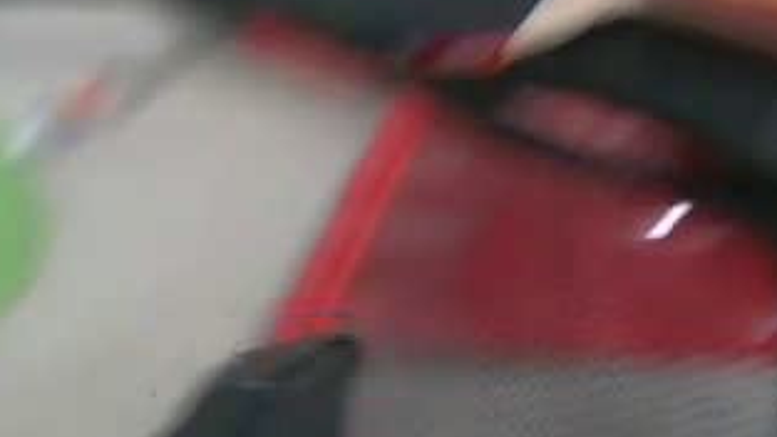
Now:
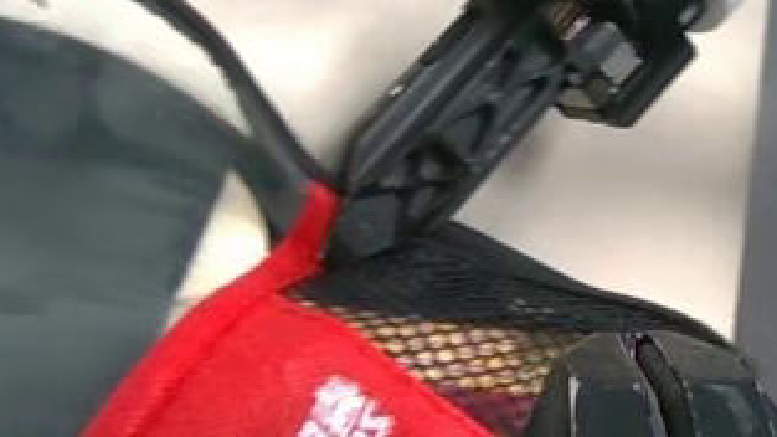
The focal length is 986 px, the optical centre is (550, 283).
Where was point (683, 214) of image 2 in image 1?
out of view
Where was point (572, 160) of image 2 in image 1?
out of view
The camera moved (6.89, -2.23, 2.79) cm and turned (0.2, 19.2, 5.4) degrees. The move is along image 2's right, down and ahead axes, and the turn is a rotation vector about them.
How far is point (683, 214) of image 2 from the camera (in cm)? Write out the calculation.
In image 1: out of view, so can't triangulate
Depth: about 29.6 cm
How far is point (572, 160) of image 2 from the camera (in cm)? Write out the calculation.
In image 1: out of view, so can't triangulate
Depth: about 30.1 cm
